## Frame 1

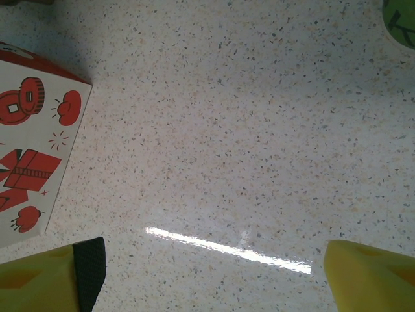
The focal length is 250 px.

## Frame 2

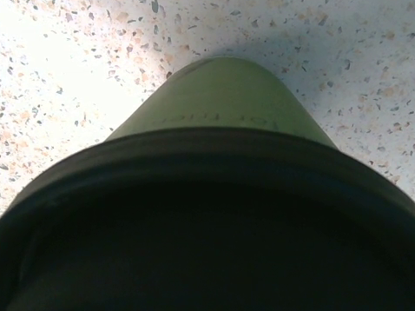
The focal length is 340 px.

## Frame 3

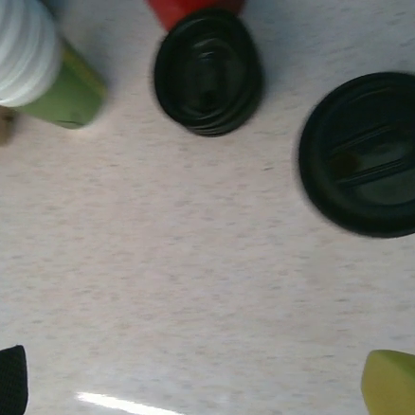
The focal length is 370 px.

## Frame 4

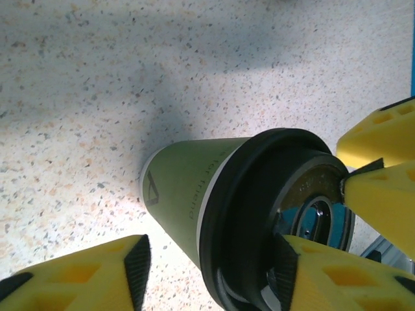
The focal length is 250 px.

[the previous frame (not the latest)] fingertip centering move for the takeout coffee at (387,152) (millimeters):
100 right, then 26 up
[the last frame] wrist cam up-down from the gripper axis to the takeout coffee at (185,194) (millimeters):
5 up
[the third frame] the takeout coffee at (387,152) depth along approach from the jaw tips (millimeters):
116
